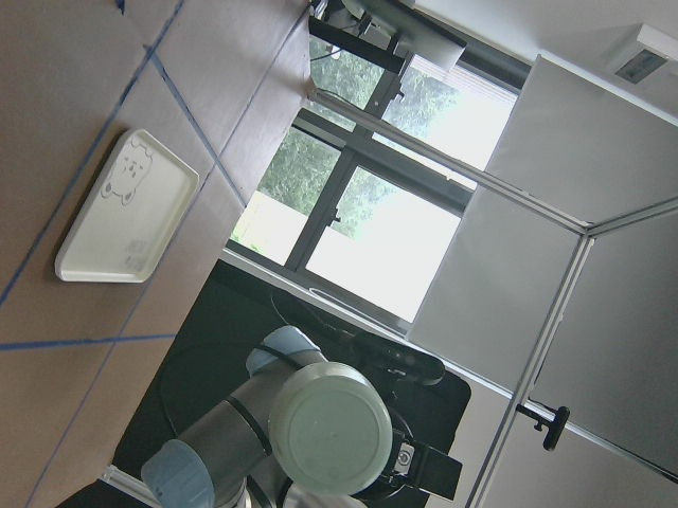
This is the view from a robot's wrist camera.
In this image, the depth of the surface at (108, 206) is roughly 676 mm.
Looking at the surface at (670, 44) and the surface at (45, 248), the one further back is the surface at (670, 44).
The z-distance from the camera to the surface at (337, 168) is 2905 mm.
A straight line from the surface at (45, 248) to the surface at (670, 44) would be 2577 mm long.
The distance from the camera to the surface at (94, 346) comes out to 863 mm.
In this image, the depth of the surface at (89, 17) is roughly 478 mm.
A straight line from the surface at (89, 17) to the surface at (653, 76) would be 2750 mm long.
